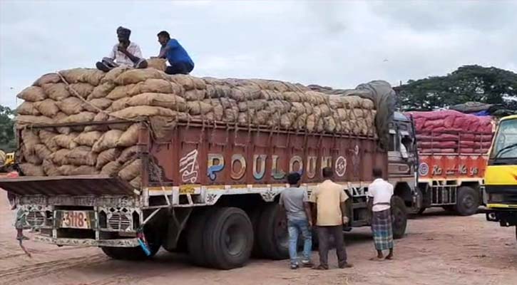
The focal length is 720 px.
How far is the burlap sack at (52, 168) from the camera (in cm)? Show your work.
Edge pixels: (43, 160), (59, 175)
Physical size: about 30.9 cm
Apparent size = sqrt((59 - 43)^2 + (175 - 160)^2) = 22 px
Distance = focal length * physical size / apparent size = 720 * 30.9 / 22 = 1011.3 cm
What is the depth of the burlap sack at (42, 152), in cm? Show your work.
Edge pixels: (35, 145), (49, 158)
Physical size: about 27.3 cm
Apparent size = sqrt((49 - 35)^2 + (158 - 145)^2) = 19 px
Distance = focal length * physical size / apparent size = 720 * 27.3 / 19 = 1034.5 cm
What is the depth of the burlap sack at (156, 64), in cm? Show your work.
Edge pixels: (146, 60), (166, 65)
Physical size: about 29.8 cm
Apparent size = sqrt((166 - 146)^2 + (65 - 60)^2) = 21 px
Distance = focal length * physical size / apparent size = 720 * 29.8 / 21 = 1021.7 cm
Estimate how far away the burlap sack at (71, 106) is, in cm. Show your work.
Edge pixels: (56, 104), (82, 104)
Physical size: about 35.6 cm
Apparent size = 82 - 56 = 26 px
Distance = focal length * physical size / apparent size = 720 * 35.6 / 26 = 985.8 cm
